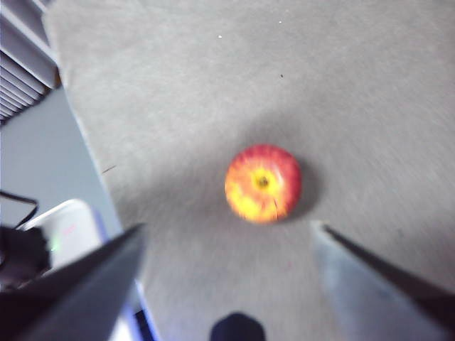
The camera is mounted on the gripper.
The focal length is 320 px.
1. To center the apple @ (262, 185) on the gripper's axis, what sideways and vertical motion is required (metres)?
right by 0.027, then down by 0.044
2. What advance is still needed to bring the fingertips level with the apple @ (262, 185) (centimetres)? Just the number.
14.7
